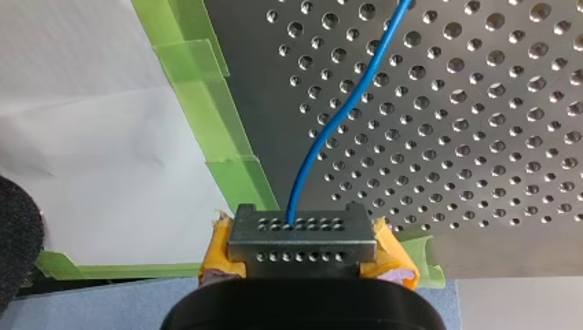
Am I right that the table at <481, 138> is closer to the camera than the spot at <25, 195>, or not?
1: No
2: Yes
2
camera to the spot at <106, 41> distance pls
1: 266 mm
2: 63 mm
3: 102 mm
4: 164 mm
1
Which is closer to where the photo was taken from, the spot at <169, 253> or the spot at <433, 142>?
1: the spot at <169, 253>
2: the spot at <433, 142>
2
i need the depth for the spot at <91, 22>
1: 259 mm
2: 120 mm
1
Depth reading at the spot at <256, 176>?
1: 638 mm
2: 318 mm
2
